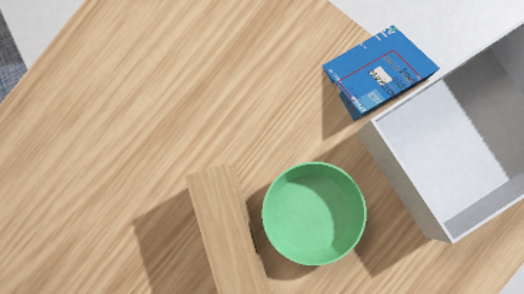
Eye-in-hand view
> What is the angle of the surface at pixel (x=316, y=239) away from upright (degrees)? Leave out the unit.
90
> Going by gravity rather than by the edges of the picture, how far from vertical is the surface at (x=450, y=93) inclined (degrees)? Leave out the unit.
90
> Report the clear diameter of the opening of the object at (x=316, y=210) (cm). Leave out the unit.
8
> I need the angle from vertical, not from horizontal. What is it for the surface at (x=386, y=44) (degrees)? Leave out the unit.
57
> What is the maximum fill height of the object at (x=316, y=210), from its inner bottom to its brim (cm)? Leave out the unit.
3
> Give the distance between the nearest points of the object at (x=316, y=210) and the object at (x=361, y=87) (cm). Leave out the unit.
5
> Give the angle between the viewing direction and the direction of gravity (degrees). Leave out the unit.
7
